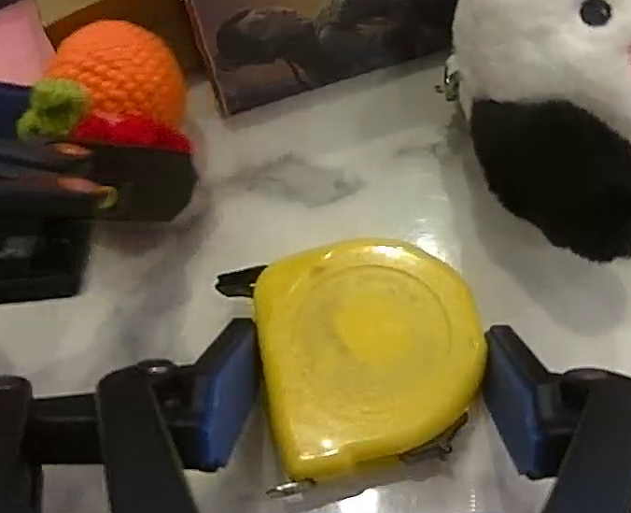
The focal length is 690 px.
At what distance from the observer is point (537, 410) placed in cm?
10.4

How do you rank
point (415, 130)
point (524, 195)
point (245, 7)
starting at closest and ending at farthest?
1. point (524, 195)
2. point (245, 7)
3. point (415, 130)

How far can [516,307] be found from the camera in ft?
0.597

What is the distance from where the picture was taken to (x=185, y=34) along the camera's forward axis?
0.213 meters

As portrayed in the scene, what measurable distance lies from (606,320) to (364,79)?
11.0cm

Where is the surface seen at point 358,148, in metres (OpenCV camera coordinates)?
(0.013, -0.033, 0.212)

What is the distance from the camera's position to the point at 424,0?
20.4cm

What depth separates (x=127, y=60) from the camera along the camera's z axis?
17.9 centimetres

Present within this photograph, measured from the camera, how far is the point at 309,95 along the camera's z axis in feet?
0.735

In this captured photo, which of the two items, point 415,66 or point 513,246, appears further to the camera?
point 415,66

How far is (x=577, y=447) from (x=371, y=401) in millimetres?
57

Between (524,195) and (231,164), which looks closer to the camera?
(524,195)

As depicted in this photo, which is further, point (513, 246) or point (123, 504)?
point (513, 246)

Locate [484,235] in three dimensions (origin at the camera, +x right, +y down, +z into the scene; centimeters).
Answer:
(4.7, -0.5, 19.3)

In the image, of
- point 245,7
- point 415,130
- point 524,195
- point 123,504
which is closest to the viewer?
point 123,504

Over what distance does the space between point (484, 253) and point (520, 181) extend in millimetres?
37

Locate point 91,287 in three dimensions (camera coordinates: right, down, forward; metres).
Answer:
(-0.066, 0.010, 0.200)

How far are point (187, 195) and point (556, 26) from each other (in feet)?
0.338

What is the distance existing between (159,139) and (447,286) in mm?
87

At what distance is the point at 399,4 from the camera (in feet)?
0.667

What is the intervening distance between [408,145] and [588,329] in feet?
0.256

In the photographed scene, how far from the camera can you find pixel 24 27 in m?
0.223

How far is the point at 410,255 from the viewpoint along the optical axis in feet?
0.485
